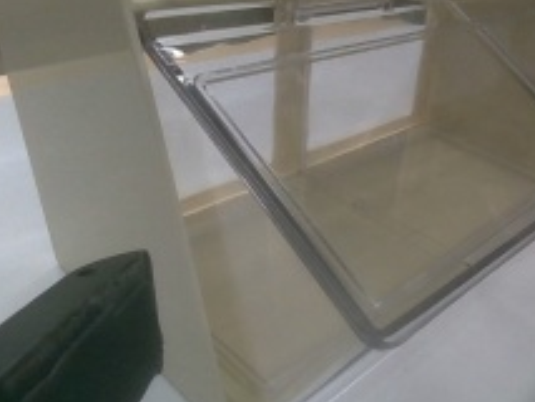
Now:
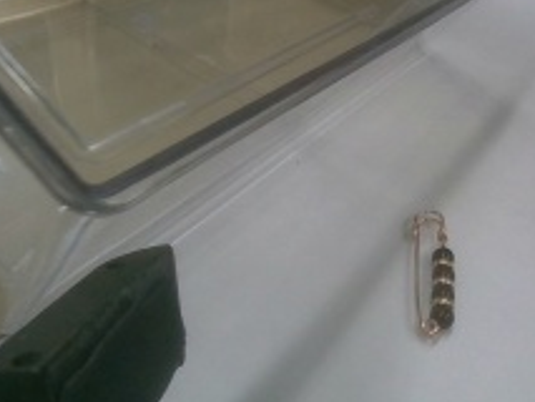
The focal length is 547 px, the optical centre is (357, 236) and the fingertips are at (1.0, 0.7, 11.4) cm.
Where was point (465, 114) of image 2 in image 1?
out of view
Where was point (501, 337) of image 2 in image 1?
out of view
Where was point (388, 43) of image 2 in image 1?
out of view
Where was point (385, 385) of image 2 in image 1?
out of view
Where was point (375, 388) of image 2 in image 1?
out of view
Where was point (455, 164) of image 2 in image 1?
out of view
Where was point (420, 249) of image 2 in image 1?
out of view
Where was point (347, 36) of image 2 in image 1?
[528, 214]
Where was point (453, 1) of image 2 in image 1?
out of view
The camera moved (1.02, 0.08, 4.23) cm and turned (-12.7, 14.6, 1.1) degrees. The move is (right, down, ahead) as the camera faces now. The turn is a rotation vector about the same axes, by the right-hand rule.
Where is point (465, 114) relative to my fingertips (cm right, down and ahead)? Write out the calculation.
Same point in image 1: out of view, so can't triangulate
Estimated depth ≈ 27.6 cm
Right of the camera = (x - centre x) · depth / focal length = (465 - 357) · 27.6 / 547 = 5.4 cm
Down from the camera = (y - centre y) · depth / focal length = (114 - 236) · 27.6 / 547 = -6.2 cm
From the fingertips = (right, down, depth) - fingertips = (5.4, -6.2, 27.6) - (1.0, 0.7, 11.4) = (4.4, -6.9, 16.2) cm
Between the fingers? no
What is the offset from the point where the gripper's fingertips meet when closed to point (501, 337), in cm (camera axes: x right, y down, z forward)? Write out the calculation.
Same point in image 1: out of view, so can't triangulate
Estimated depth ≈ 17.9 cm
Right of the camera = (x - centre x) · depth / focal length = (501 - 357) · 17.9 / 547 = 4.7 cm
Down from the camera = (y - centre y) · depth / focal length = (337 - 236) · 17.9 / 547 = 3.3 cm
From the fingertips = (right, down, depth) - fingertips = (4.7, 3.3, 17.9) - (1.0, 0.7, 11.4) = (3.7, 2.6, 6.5) cm
Between the fingers? no
